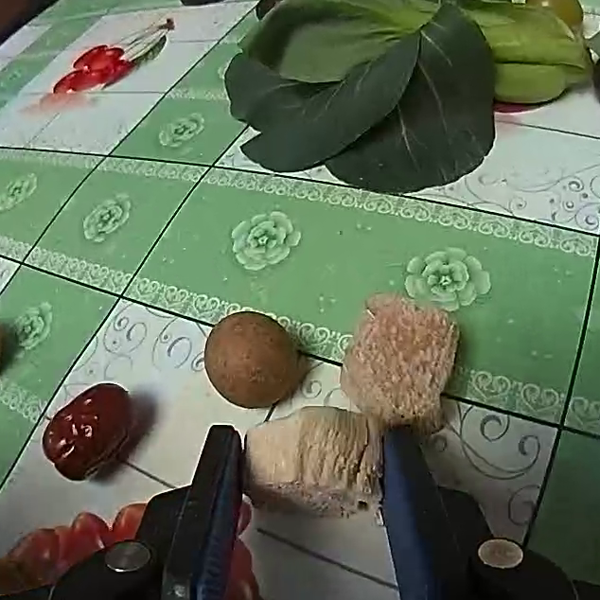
Q1. Before I do anything, I need to know how wide the brown round fruit at (250, 353) is. No need to be exact.
A1. 24 mm wide.

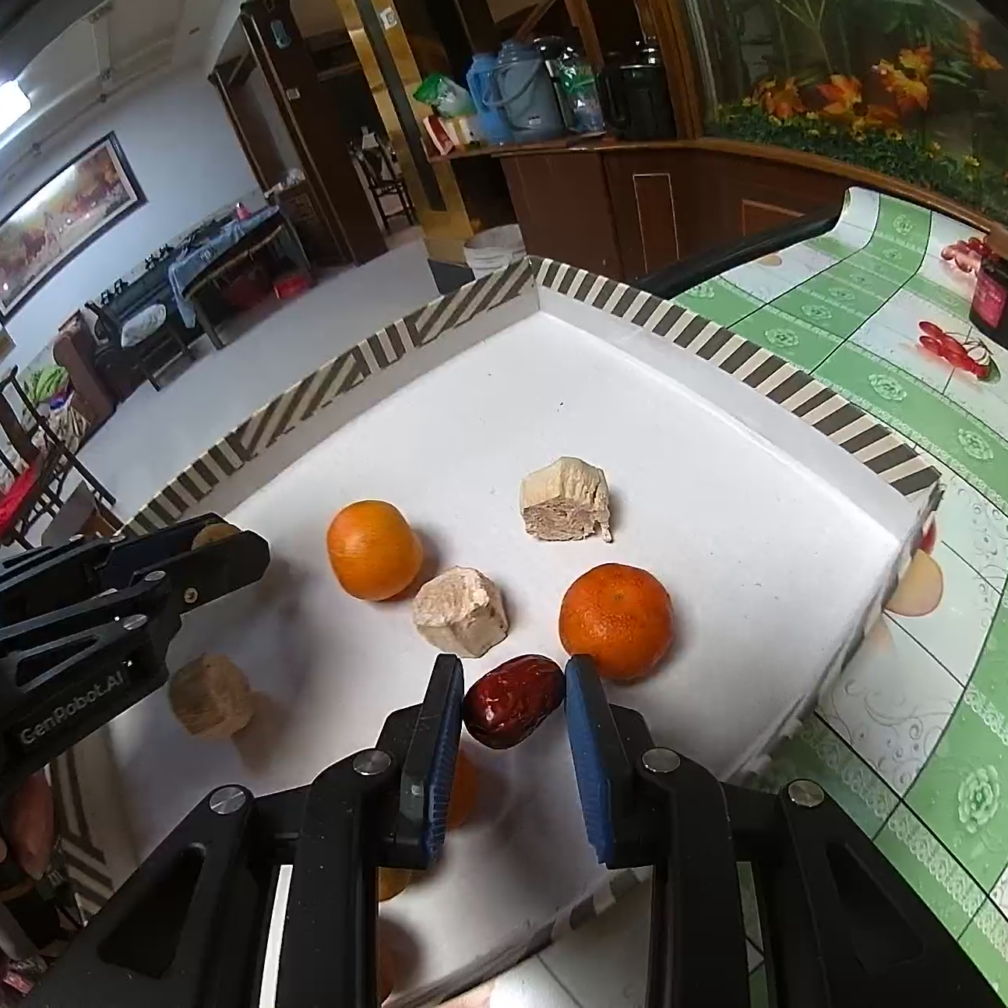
Q2. Before I do anything, I need to know how wide the red date at (511, 700) is. No need to be exact.
A2. 18 mm wide.

